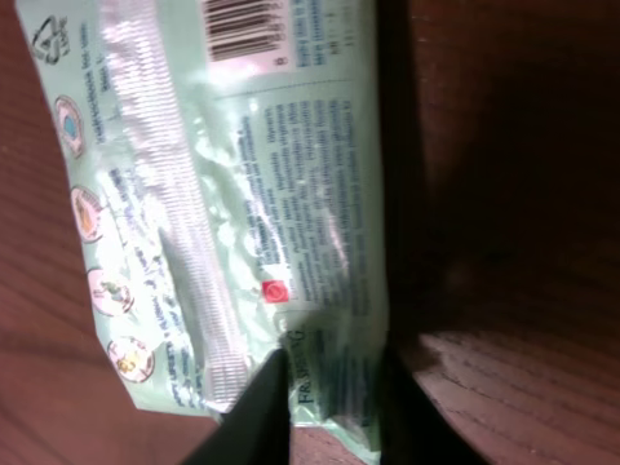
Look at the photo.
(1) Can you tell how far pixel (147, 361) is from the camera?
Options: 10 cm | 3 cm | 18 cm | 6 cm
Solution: 10 cm
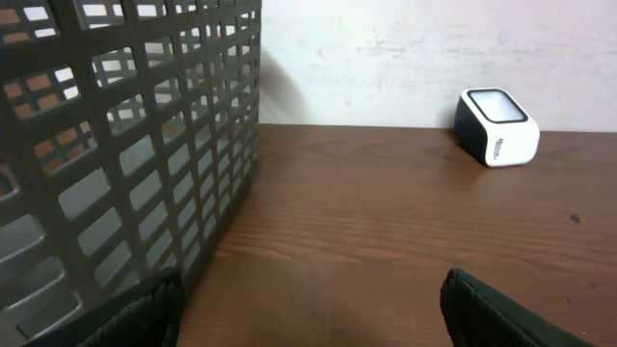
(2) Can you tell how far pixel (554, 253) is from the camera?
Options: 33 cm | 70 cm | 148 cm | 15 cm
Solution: 33 cm
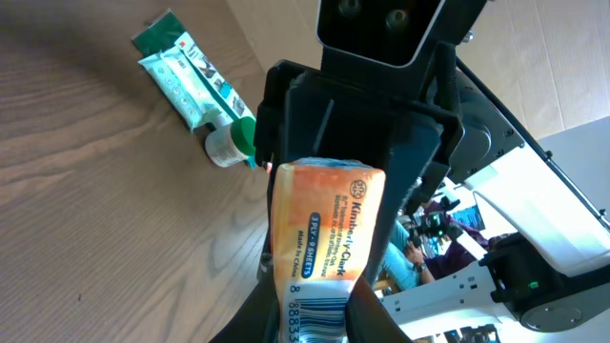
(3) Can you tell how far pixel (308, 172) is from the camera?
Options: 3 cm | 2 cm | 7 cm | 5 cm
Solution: 7 cm
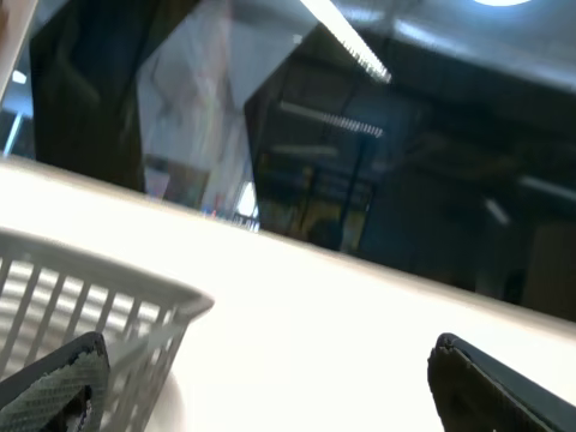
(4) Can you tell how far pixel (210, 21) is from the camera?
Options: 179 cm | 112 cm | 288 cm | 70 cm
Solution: 70 cm
